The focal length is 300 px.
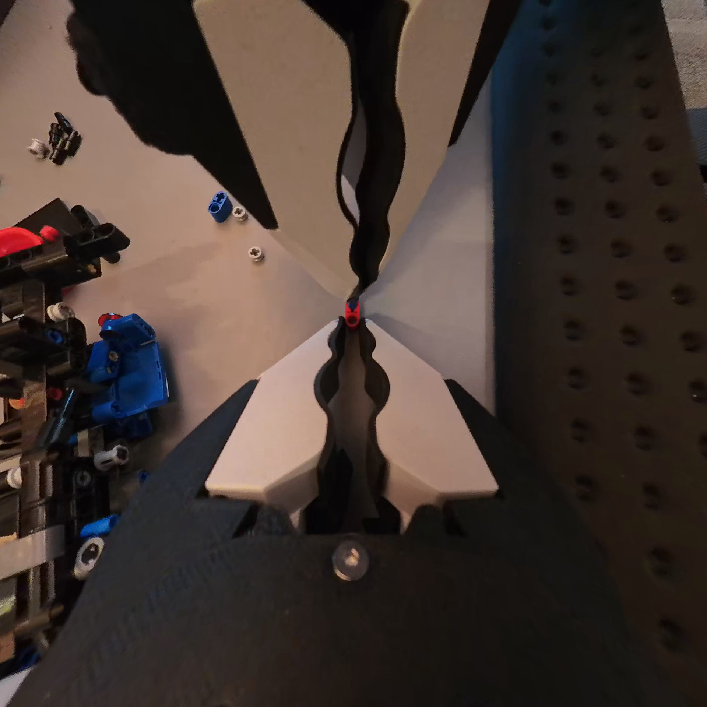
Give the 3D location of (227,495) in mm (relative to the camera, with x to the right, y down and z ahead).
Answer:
(-27, 30, 63)

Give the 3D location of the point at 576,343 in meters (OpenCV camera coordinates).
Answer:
(0.098, -0.005, 0.130)

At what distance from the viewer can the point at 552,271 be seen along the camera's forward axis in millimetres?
140

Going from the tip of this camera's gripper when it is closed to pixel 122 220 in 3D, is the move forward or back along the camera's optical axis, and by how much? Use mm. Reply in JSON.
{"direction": "forward", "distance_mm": 23}

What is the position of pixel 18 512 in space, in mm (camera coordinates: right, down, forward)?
(-96, 46, 85)

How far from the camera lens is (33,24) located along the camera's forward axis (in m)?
0.22

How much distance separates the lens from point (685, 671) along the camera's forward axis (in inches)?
3.89

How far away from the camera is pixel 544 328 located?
0.13 metres

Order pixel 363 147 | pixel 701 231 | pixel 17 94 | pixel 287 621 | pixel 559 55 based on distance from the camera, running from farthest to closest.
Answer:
pixel 17 94
pixel 559 55
pixel 701 231
pixel 363 147
pixel 287 621

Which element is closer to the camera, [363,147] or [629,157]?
[363,147]

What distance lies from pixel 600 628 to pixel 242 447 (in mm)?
73

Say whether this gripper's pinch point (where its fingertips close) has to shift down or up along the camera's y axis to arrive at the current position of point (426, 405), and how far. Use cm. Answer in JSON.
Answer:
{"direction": "down", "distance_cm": 3.0}

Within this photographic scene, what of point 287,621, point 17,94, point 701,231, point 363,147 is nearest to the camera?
point 287,621

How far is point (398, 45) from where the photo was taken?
6.0 centimetres

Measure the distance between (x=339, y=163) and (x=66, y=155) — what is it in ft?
0.73

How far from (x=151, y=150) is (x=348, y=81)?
0.633ft

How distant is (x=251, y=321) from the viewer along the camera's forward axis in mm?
157

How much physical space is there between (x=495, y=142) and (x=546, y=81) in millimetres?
38

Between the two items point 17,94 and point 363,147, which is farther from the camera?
point 17,94

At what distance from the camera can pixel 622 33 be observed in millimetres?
175

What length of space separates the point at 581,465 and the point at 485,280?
0.10 metres

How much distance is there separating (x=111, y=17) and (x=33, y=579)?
119mm

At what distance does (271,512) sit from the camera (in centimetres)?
5.9

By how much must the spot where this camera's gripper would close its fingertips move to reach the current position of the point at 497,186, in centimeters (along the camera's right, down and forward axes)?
(8.3, -8.1, 1.9)

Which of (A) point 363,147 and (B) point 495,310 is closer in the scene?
(A) point 363,147

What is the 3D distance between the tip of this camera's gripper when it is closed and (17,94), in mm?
282

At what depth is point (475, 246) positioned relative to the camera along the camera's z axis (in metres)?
0.17
